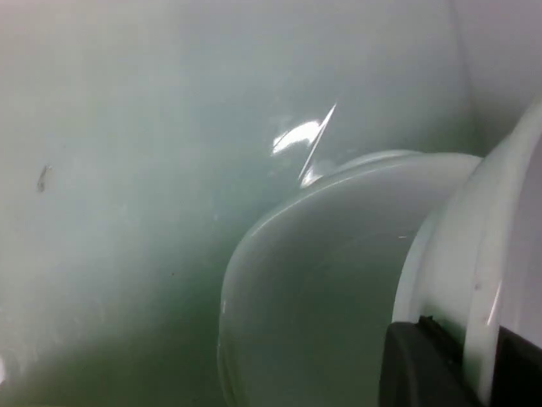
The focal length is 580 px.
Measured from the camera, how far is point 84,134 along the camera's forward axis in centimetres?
29.5

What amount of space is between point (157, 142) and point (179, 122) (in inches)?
0.61

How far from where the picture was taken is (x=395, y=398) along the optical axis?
0.104 m

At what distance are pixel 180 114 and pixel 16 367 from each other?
150 mm

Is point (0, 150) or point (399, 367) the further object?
point (0, 150)

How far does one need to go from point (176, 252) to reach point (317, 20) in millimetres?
143

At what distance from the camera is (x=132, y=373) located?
0.279 m

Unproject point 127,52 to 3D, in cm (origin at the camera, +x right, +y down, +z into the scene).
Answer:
(-7.5, -7.9, 30.2)

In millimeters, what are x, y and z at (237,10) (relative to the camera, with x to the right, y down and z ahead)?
(-18, -102, 311)

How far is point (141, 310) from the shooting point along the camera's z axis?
284 mm

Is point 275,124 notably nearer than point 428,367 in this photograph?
No

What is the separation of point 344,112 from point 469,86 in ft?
0.209

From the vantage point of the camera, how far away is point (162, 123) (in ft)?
0.983

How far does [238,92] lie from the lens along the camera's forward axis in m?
0.306

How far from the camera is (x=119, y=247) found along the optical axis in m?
0.288

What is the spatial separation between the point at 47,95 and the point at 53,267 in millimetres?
88

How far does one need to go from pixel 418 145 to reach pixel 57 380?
8.49 inches

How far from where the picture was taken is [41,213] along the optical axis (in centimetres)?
28.7

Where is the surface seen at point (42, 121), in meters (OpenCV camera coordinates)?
(-0.117, -0.042, 0.293)

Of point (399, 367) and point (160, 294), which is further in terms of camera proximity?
point (160, 294)

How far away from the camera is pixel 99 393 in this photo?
0.905 ft
